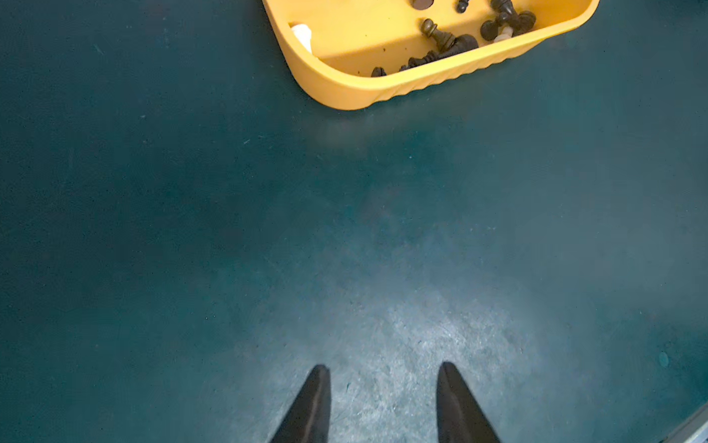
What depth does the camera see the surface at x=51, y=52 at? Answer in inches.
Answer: 8.2
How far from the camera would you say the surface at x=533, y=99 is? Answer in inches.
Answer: 10.9
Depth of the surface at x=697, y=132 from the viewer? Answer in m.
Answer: 0.315
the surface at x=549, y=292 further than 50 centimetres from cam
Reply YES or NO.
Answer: NO
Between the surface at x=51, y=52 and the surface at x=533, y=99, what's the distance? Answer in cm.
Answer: 34.0
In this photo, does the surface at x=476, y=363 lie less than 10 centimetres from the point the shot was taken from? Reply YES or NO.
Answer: NO
